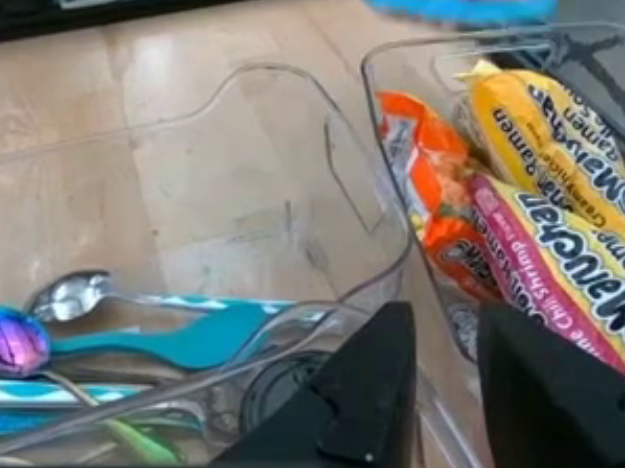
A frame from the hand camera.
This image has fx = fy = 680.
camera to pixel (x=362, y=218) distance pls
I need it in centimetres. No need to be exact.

42 centimetres

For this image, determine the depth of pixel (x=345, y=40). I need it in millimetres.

587 millimetres

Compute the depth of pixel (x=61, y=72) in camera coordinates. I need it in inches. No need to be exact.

22 inches

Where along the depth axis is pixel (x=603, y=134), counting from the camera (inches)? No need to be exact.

12 inches

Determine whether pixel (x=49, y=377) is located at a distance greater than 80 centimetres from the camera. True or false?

false

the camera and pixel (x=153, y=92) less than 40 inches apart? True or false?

true

